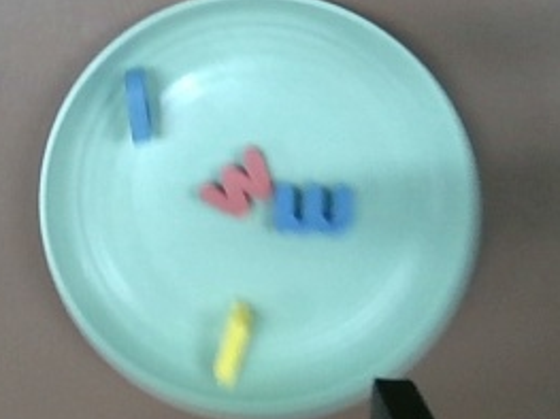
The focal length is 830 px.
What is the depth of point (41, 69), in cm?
40.6
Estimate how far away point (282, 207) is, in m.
0.393
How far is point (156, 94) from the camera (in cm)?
39.3
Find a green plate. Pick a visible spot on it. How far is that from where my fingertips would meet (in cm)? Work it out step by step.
Where the fingertips would meet: at (129, 418), depth ≈ 16.4 cm
Green plate: at (286, 75), depth ≈ 38.8 cm
Ahead = object depth - fingertip depth = 38.8 - 16.4 = 22.4 cm
Right of the fingertips ≈ 6.0 cm
Down from the fingertips ≈ -7.7 cm
Straight-line distance = sqrt(ahead^2 + right^2 + down^2) = sqrt(22.4^2 + 6.0^2 + (-7.7)^2) = 24.4 cm
